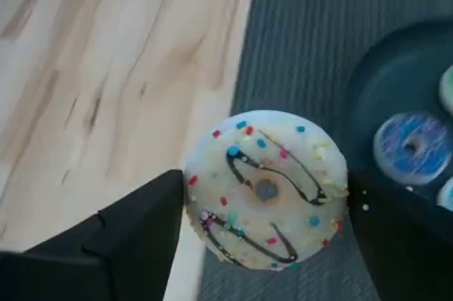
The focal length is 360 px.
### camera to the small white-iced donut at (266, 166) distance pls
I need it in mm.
102

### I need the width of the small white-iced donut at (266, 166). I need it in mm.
46

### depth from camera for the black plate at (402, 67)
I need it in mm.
286

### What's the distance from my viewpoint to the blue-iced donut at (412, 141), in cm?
25.2

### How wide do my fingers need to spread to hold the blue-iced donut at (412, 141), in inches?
2.1

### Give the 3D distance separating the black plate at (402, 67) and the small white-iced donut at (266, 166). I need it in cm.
22.9

